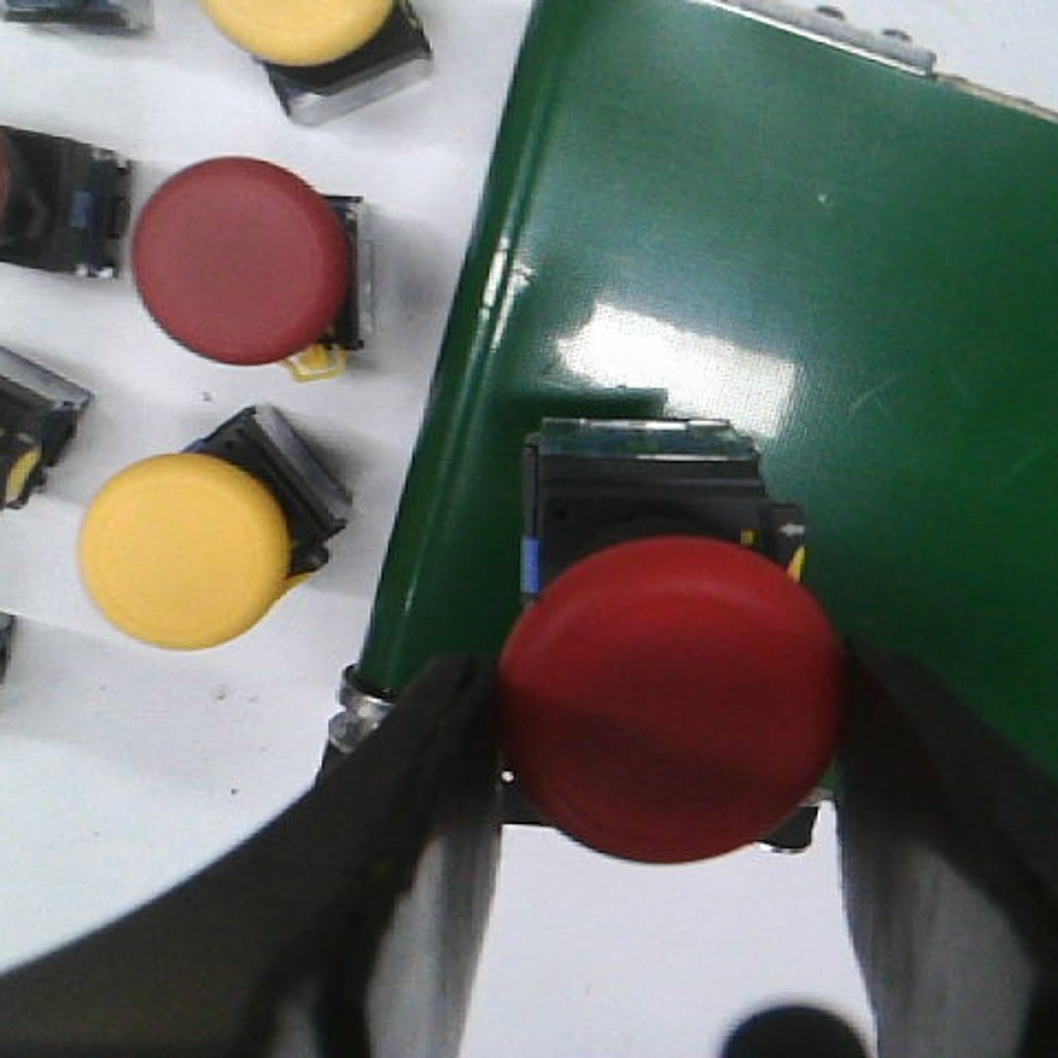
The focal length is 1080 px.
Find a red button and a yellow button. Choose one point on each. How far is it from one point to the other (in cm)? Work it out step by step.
Red button: pixel (675, 671), depth ≈ 12.0 cm
Yellow button: pixel (186, 541), depth ≈ 20.8 cm
Difference across the image ≈ 9.3 cm
Depth difference = 20.8 - 12.0 = 8.8 cm
Straight-line distance = sqrt(difference across the image^2 + depth difference^2) = sqrt(9.3^2 + 8.8^2) = 12.8 cm
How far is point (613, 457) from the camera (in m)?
0.156
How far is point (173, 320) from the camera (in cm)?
20.2
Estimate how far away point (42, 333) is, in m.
0.267
